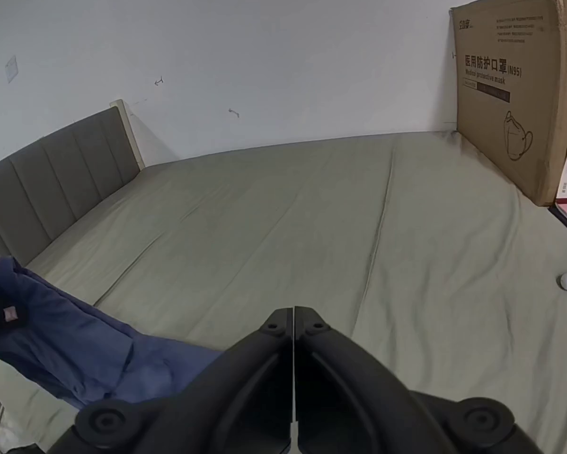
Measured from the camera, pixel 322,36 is 818 millimetres away.
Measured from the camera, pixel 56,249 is 694 millimetres away.
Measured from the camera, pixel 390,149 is 820 millimetres away.
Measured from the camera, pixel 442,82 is 819 millimetres away.
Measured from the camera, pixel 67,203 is 831 millimetres away.
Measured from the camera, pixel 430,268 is 387 millimetres away.
